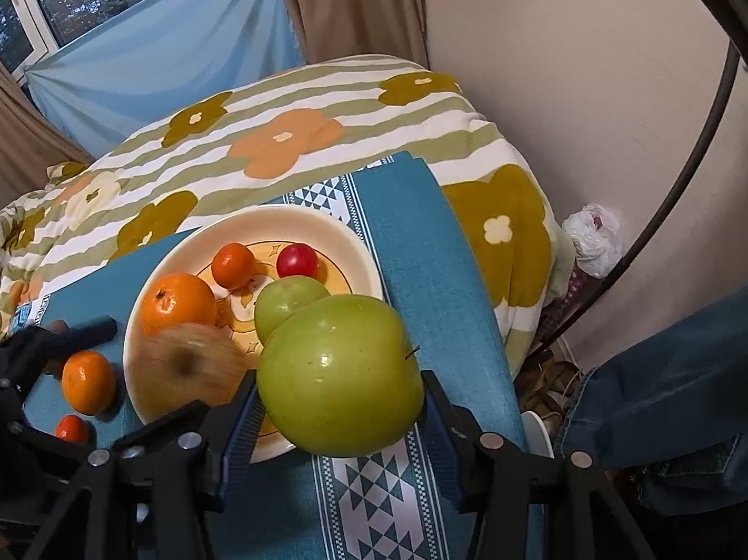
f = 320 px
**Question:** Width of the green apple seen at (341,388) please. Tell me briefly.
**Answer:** Best guess: 1.8 inches.

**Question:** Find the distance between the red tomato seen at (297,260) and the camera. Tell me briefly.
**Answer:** Roughly 8.8 inches.

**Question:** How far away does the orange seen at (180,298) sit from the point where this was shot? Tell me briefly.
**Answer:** Approximately 7.9 inches.

